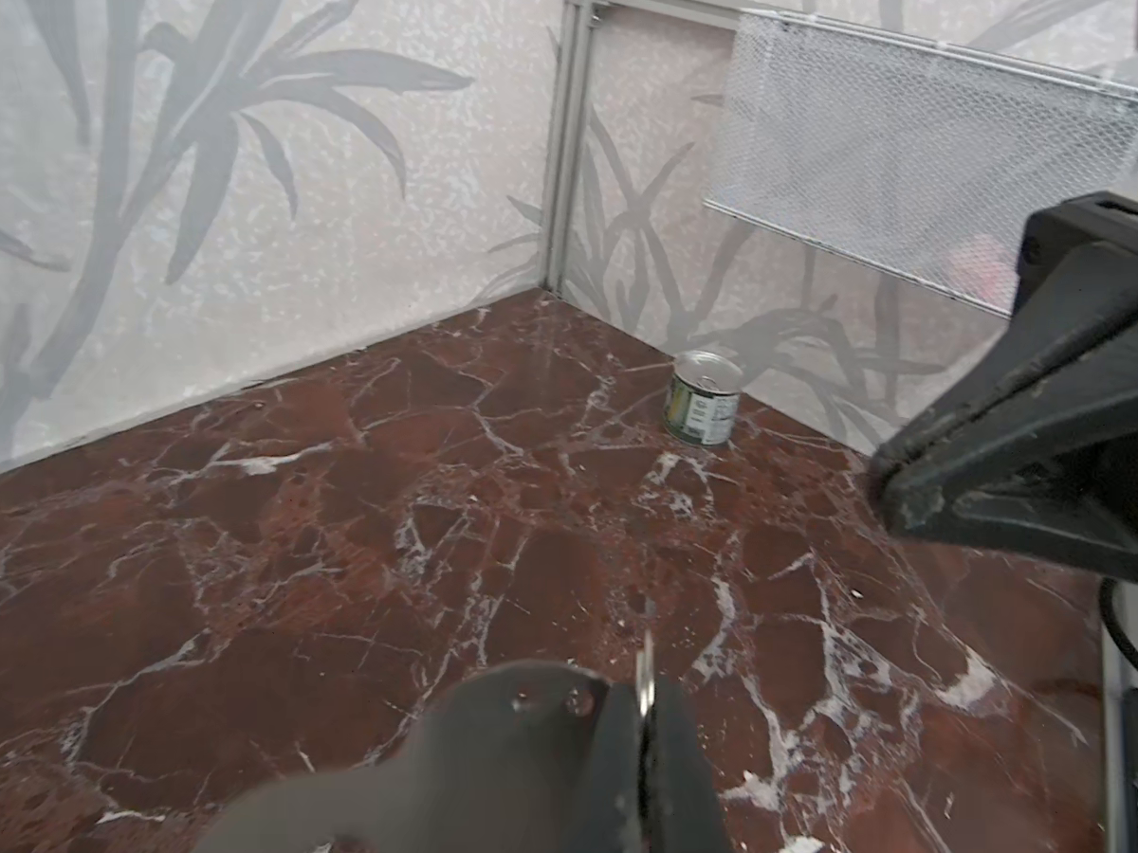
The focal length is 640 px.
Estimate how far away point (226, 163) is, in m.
0.54
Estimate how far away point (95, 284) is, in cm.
49.5
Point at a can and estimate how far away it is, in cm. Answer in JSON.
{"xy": [705, 377], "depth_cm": 63.8}
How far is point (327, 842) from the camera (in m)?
0.31
